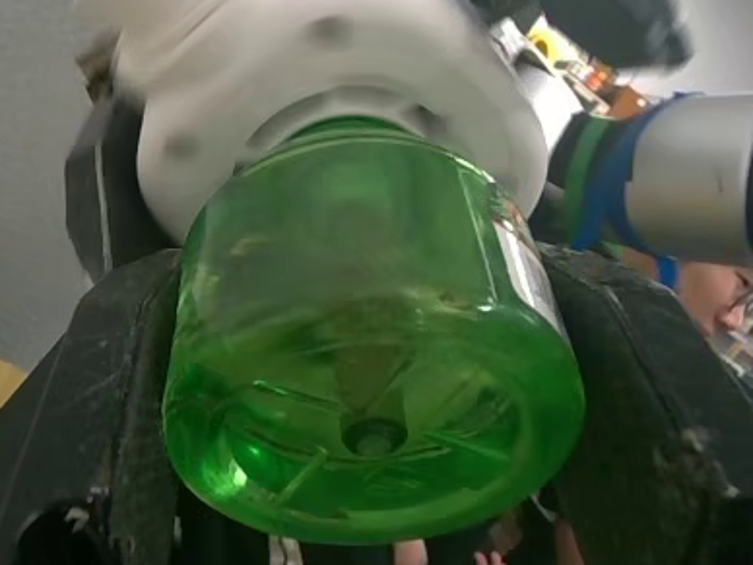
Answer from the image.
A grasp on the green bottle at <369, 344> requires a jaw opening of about 1.5 inches.
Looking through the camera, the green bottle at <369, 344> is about 2.8 inches away.
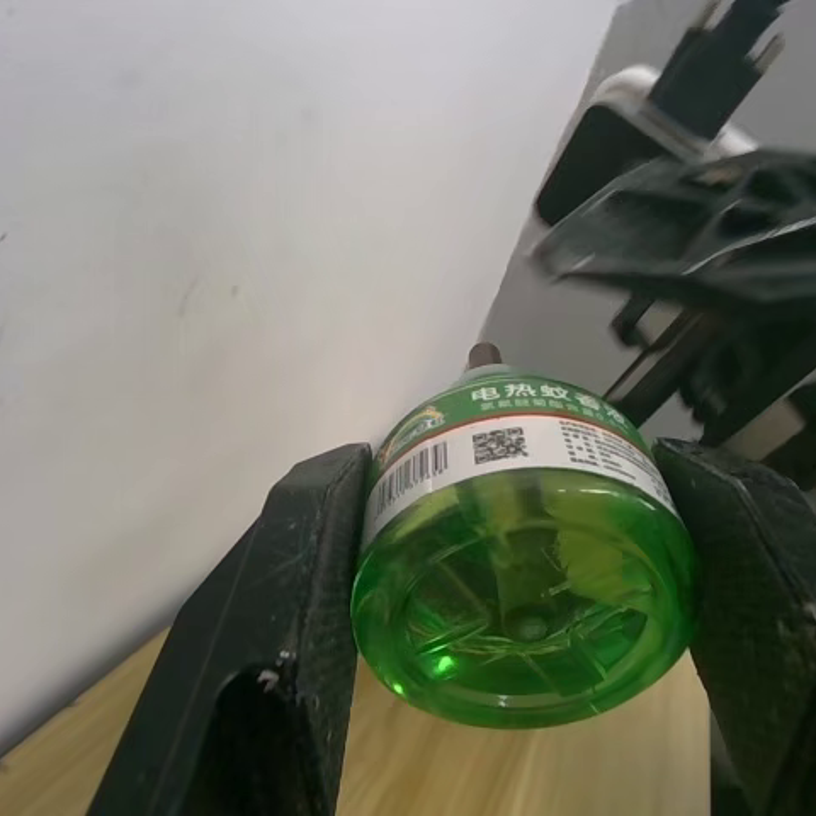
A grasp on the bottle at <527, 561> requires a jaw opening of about 1.5 inches.
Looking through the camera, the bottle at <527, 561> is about 3.0 inches away.
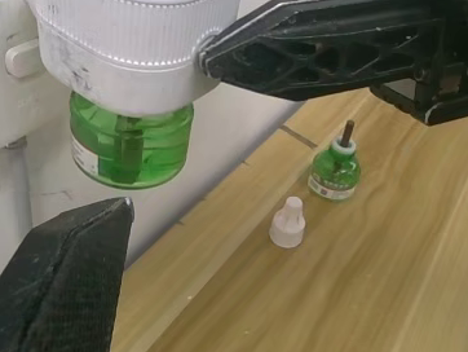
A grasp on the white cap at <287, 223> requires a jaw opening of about 1.0 inches.
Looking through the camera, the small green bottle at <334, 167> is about 17.6 inches away.
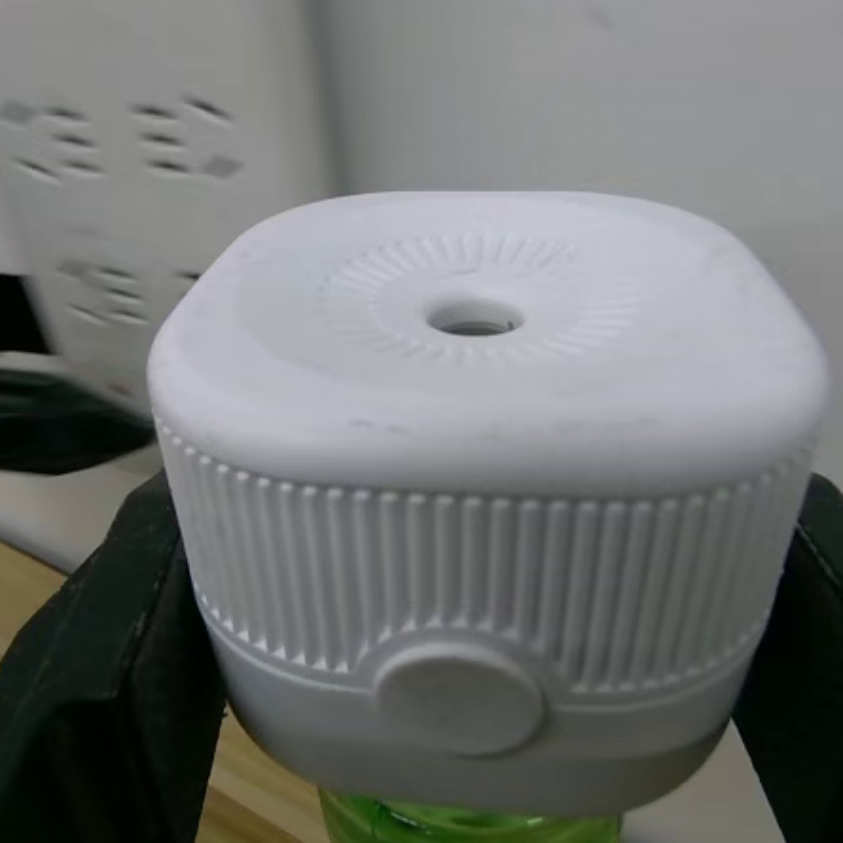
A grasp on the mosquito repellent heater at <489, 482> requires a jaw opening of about 2.1 inches.
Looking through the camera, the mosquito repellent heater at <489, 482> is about 2.1 inches away.
